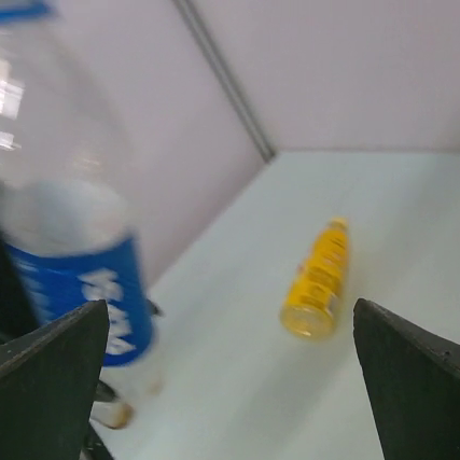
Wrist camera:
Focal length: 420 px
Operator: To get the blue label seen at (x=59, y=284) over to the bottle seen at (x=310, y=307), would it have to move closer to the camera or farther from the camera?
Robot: Farther
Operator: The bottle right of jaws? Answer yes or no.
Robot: Yes
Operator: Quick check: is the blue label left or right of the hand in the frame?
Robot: Left
